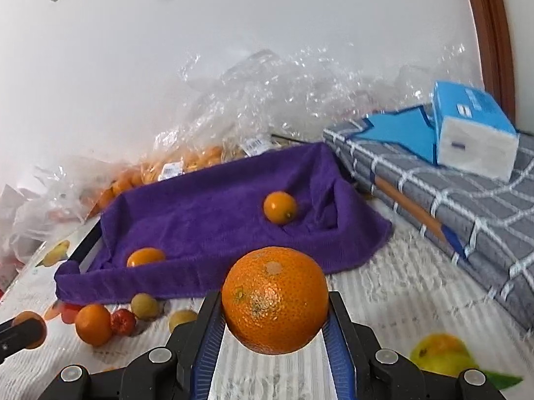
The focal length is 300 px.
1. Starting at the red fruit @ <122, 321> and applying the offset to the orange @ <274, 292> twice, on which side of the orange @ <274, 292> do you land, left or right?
right
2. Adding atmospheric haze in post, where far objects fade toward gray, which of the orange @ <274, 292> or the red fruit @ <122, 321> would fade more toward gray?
the red fruit
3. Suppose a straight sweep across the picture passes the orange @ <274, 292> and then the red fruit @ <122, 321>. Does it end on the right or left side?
left
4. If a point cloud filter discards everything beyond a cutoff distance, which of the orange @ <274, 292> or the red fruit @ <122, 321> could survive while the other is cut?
the orange
